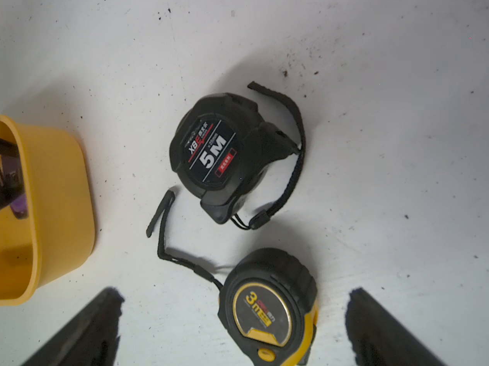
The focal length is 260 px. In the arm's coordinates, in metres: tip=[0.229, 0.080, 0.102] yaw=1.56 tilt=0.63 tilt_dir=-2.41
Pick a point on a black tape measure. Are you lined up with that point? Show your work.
Black tape measure: at (224, 147)
Going straight down, the gripper lands at: (292, 230)
Gap right in the image ≈ -0.034 m
Gap up in the image ≈ 0.054 m
Image right, in the arm's axes = (cos(yaw), sin(yaw)) = (cos(1.56), sin(1.56)) = (0.011, 1.000)
Image up, in the arm's axes = (-sin(yaw), cos(yaw)) = (-1.000, 0.011)
Move = gap right × image right + gap up × image up = -0.034 × (0.011, 1.000) + 0.054 × (-1.000, 0.011) = (-0.054, -0.033) m
Goal = tip + move = (0.229, 0.080) + (-0.054, -0.033) = (0.175, 0.047) m
Length of the move = √((-0.054)² + (-0.033)²) = 0.063 m
Lined up (within 0.02 m)? 0.063 ≥ 0.02, so no
